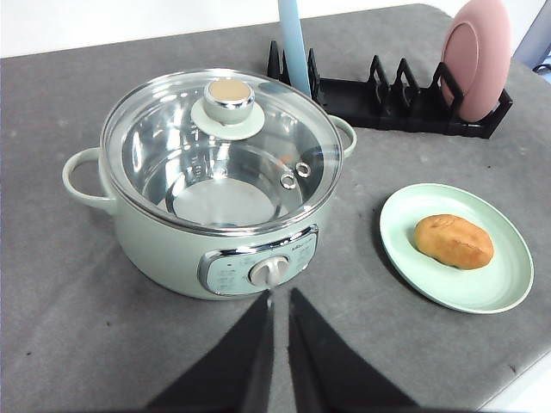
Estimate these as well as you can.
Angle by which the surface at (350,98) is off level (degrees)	1°
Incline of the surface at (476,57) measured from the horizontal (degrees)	81°
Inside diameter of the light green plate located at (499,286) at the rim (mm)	190 mm
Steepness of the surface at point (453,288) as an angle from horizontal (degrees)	2°
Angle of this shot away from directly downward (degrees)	41°
